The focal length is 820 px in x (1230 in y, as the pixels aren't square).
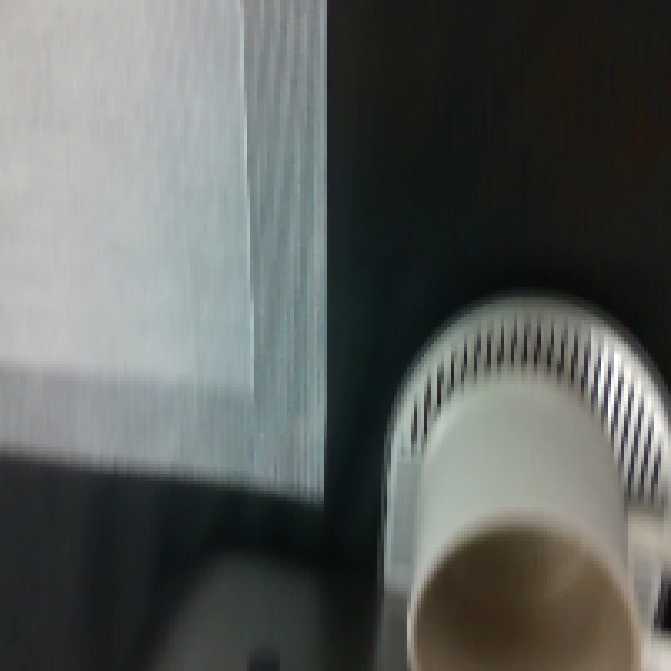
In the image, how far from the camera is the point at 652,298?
1.315ft

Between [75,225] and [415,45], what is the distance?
0.644ft

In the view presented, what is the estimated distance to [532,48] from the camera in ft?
1.240

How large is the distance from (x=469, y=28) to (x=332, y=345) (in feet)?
0.432

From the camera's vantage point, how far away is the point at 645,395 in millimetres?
391

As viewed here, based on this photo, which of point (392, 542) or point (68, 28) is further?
point (392, 542)

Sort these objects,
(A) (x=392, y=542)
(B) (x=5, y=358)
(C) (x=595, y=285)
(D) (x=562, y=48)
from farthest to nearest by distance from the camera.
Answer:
1. (B) (x=5, y=358)
2. (A) (x=392, y=542)
3. (C) (x=595, y=285)
4. (D) (x=562, y=48)

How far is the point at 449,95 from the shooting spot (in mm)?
391

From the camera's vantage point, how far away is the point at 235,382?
460 millimetres

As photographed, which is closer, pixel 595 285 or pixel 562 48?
pixel 562 48

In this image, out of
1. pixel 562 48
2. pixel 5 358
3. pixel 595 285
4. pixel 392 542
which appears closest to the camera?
pixel 562 48

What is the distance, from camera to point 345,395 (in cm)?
44.7

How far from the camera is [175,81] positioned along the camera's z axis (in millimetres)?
416

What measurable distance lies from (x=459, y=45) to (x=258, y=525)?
0.716 ft

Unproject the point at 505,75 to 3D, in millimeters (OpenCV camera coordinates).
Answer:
(80, -81, 383)

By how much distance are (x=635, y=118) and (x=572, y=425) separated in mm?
99

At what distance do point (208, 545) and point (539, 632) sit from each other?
0.647ft

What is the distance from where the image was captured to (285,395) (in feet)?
1.494

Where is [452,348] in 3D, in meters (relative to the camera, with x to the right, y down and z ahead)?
(0.058, 0.004, 0.402)

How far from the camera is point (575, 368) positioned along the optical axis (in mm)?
393

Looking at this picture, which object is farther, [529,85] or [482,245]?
[482,245]

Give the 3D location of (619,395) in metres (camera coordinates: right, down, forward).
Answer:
(0.137, 0.019, 0.394)
